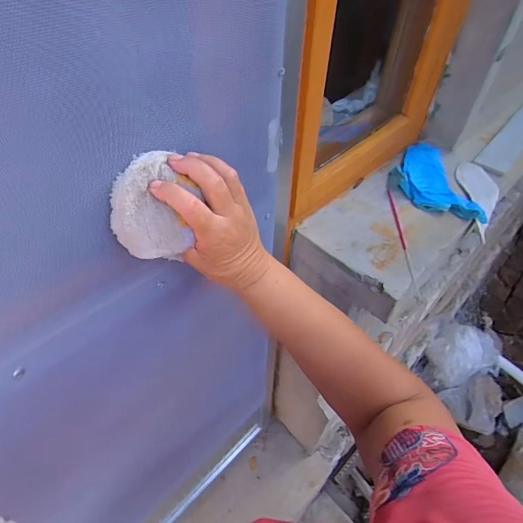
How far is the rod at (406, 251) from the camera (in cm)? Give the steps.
Endpoints: (389, 189), (419, 300)
Physical size ≈ 21.7 cm
Size in the image = √((419 - 389)² + (300 - 189)²) = 115 px
Focal length ≈ 360 px
Distance = focal length · physical size / size in the image = 360 · 21.7 / 115 = 67.9 cm
